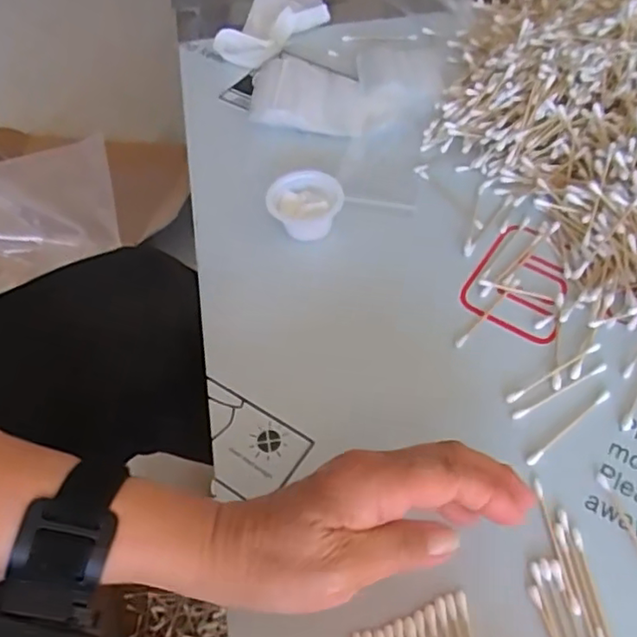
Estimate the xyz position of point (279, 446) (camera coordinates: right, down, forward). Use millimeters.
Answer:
(-22, 76, 362)

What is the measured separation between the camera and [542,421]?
35.9cm

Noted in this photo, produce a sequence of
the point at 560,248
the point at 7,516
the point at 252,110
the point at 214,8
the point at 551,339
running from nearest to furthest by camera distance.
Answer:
the point at 7,516
the point at 551,339
the point at 560,248
the point at 252,110
the point at 214,8

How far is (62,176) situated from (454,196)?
2.401ft

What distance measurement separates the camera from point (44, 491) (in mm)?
252

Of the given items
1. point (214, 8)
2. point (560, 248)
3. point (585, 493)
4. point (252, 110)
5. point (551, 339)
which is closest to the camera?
point (585, 493)

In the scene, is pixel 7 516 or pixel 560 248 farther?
pixel 560 248

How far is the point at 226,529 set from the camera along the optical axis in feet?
0.853

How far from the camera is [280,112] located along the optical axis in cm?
49.6

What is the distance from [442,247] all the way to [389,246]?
0.039 m

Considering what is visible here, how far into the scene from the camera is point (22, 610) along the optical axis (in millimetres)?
256

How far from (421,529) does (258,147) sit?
0.349 m

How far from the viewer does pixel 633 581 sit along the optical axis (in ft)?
1.005

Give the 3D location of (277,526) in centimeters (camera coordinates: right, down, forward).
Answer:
(-1.6, 8.6, 25.1)

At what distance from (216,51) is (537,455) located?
17.98 inches

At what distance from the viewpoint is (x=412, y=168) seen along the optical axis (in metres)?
0.482

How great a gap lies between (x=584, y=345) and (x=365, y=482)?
0.204 m

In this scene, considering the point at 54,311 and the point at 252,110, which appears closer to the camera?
the point at 54,311

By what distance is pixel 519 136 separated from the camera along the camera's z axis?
18.43 inches

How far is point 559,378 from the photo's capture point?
1.217 ft

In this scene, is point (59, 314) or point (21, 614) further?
point (59, 314)

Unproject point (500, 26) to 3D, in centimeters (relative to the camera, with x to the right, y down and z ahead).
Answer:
(16.2, -26.0, 54.0)

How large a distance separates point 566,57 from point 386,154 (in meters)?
0.152
